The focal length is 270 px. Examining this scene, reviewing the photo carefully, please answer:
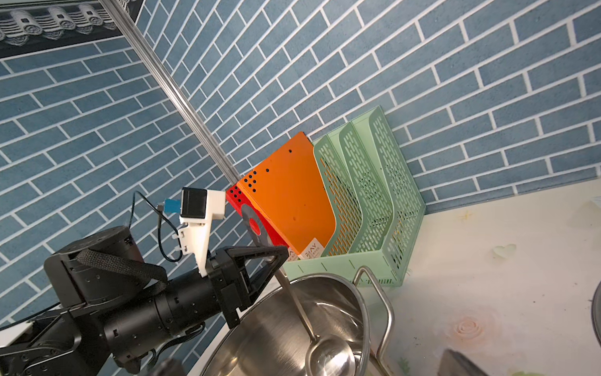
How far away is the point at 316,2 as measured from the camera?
1.947 ft

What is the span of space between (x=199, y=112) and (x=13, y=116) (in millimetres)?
454

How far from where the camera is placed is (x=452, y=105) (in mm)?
560

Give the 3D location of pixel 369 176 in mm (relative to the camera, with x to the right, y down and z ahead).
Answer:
(169, -23, 658)

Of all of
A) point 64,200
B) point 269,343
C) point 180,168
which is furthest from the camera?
point 180,168

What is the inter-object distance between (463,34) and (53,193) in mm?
953

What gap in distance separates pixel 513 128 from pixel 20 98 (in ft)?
3.62

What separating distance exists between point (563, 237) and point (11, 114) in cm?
115.1

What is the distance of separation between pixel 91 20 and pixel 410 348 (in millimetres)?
1135

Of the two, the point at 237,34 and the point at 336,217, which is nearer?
the point at 336,217

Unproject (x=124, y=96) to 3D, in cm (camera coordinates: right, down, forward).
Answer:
(-53.4, -25.5, 84.5)

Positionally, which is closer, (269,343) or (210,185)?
(269,343)

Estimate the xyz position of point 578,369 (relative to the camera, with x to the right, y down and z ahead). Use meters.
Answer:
(0.308, 0.187, 0.276)

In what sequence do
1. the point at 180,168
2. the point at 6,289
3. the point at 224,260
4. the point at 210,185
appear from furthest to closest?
1. the point at 210,185
2. the point at 180,168
3. the point at 6,289
4. the point at 224,260

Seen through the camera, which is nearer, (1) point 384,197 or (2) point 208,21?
(1) point 384,197

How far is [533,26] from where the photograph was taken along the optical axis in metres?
0.44

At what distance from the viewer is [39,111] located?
0.69 meters

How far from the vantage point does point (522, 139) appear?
51.9 cm

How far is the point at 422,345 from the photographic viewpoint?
0.40 meters

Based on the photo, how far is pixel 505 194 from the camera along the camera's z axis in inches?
22.88

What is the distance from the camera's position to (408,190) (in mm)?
640

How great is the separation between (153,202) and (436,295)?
2.595 feet

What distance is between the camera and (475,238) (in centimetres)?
51.8
